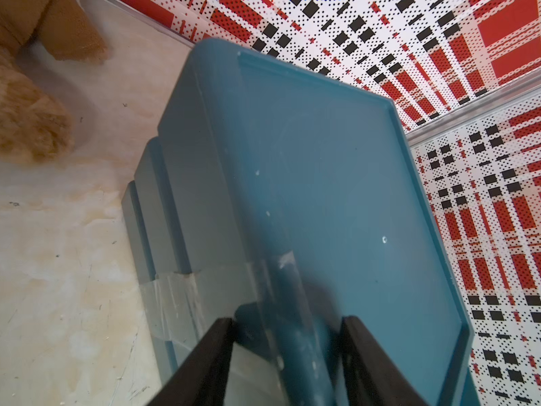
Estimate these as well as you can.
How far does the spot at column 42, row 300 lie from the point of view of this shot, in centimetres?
20.0cm

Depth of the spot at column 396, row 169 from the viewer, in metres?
0.179m

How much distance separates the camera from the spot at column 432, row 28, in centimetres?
38.6cm

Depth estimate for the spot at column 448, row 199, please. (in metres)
0.593m

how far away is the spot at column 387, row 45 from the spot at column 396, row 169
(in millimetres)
373mm

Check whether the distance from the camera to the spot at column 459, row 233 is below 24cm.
no

